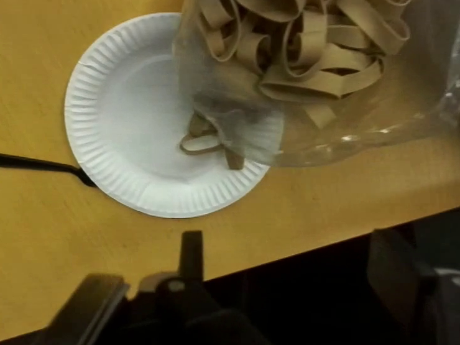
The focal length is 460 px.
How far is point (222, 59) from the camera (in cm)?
30.1
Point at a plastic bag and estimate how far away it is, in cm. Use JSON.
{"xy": [326, 66], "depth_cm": 28.4}
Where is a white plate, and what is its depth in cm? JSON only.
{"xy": [127, 109], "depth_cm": 48.2}
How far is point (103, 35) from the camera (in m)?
0.44
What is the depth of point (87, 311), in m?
0.11
